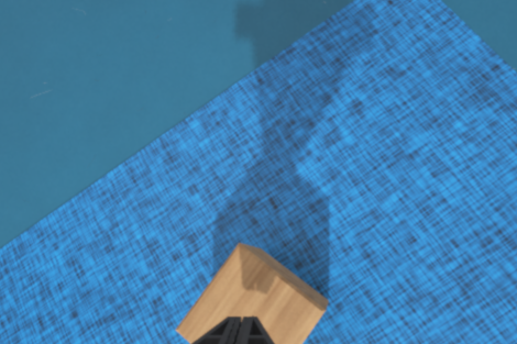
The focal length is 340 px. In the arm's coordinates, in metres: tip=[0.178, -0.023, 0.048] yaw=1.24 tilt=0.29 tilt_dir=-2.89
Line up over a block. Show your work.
Block: at (259, 298)
Going straight down, the gripper lands at: (254, 326)
Gap right in the picture: about 0.002 m
Gap up in the picture: about 0.012 m
Picture right, in the arm's axes = (cos(yaw), sin(yaw)) = (cos(1.24), sin(1.24)) = (0.325, 0.946)
Picture up, in the arm's axes = (-sin(yaw), cos(yaw)) = (-0.946, 0.325)
Move = gap right * picture right + gap up * picture up = 0.002 * (0.325, 0.946) + 0.012 * (-0.946, 0.325) = (-0.011, 0.006) m
Target = tip + move = (0.178, -0.023) + (-0.011, 0.006) = (0.167, -0.017) m
Length of the move = sqrt((-0.011)^2 + 0.006^2) = 0.013 m
Lined up before moving (within 0.02 m)? 0.013 < 0.02, so yes
